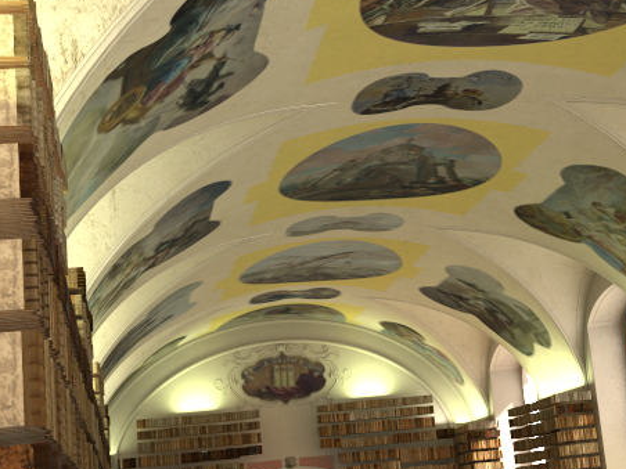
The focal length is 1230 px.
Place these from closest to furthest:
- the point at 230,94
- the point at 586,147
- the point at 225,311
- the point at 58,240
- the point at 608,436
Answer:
the point at 58,240 → the point at 230,94 → the point at 586,147 → the point at 608,436 → the point at 225,311

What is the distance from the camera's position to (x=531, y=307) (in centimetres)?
2753

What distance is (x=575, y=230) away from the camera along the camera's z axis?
22.5m

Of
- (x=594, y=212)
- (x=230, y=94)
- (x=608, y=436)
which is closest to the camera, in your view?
(x=230, y=94)

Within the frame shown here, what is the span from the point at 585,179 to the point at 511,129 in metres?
2.07

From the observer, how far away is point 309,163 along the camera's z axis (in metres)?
20.0

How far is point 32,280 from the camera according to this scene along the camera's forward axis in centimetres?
616

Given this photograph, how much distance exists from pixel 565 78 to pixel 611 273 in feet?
24.2

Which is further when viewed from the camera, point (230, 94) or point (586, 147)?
point (586, 147)

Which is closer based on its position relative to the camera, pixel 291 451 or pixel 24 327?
pixel 24 327

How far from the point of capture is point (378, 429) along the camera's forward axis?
3520cm

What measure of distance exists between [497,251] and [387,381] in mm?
11330

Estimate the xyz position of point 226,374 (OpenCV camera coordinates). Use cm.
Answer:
(-248, 404, 3578)

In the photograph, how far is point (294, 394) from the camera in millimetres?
35912

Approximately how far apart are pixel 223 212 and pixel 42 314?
14735mm

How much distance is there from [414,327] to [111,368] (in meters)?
9.43

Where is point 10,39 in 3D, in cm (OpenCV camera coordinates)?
(-155, -100, 643)

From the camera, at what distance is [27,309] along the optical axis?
20.1 ft

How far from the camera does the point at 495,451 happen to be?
3412 cm

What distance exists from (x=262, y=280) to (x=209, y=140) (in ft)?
42.5

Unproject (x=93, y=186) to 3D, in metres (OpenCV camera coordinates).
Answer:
(-2.38, -0.53, 13.60)

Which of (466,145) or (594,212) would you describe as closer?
(466,145)

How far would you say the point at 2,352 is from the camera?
607cm
